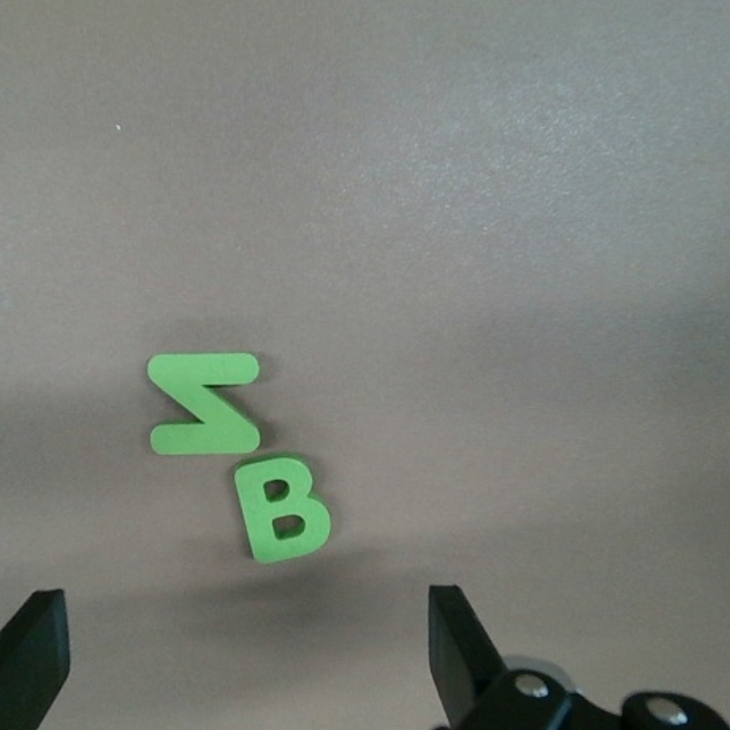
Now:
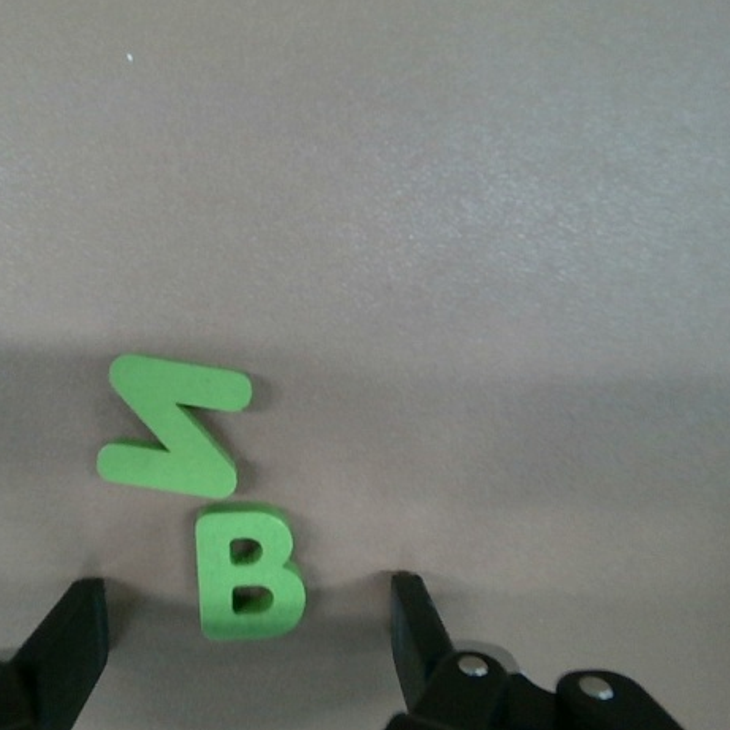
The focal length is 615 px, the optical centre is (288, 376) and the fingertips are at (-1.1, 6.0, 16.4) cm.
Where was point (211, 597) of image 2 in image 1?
[256, 530]
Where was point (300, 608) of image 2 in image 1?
[327, 527]
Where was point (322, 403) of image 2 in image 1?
[316, 365]
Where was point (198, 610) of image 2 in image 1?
[248, 540]
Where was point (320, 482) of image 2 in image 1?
[326, 427]
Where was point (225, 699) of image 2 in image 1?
[282, 609]
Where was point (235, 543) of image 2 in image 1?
[267, 485]
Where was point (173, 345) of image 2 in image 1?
[192, 341]
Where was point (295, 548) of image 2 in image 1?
[315, 482]
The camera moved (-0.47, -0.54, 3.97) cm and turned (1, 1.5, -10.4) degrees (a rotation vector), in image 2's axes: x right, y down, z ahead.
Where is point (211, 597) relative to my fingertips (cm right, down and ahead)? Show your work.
Same point in image 1: (256, 530)
Lens distortion: small
Without the rotation = (256, 530) rotated by (-1, -1.5, 10.4) degrees = (211, 532)
Parallax in y = 532 − 597 = -65 px
Pixels from centre = 532 − 376 = 156 px
Depth = (focal length × move down − pixels from centre × move ahead) / parallax = (615 × (-0.54) − 156 × 3.97) / (-65) = (-332.1 − 619.32) / (-65) = -951.42 / (-65) = 14.6 cm
Right of the camera = (x − centre x) × depth / focal length = (211 − 288) × 14.6 / 615 = -1.8 cm
Down from the camera = (y − centre y) × depth / focal length = (597 − 376) × 14.6 / 615 = 5.2 cm
From the fingertips = (right, down, depth) − fingertips = (-1.8, 5.2, 14.6) − (-1.1, 6.0, 16.4) = (-0.7, -0.8, -1.8) cm
Between the fingers? yes
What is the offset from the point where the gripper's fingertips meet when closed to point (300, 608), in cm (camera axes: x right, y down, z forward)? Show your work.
Same point in image 1: (327, 527)
Lens distortion: small
Without the rotation = (327, 527) rotated by (-1, -1.5, 10.4) degrees = (282, 541)
Parallax in y = 541 − 608 = -67 px
Pixels from centre = 541 − 376 = 165 px
Depth = (focal length × move down − pixels from centre × move ahead) / parallax = (615 × (-0.54) − 165 × 3.97) / (-67) = (-332.1 − 655.05) / (-67) = -987.15 / (-67) = 14.7 cm
Right of the camera = (x − centre x) × depth / focal length = (300 − 288) × 14.7 / 615 = 0.3 cm
Down from the camera = (y − centre y) × depth / focal length = (608 − 376) × 14.7 / 615 = 5.5 cm
From the fingertips = (right, down, depth) − fingertips = (0.3, 5.5, 14.7) − (-1.1, 6.0, 16.4) = (1.4, -0.5, -1.7) cm
Between the fingers? yes
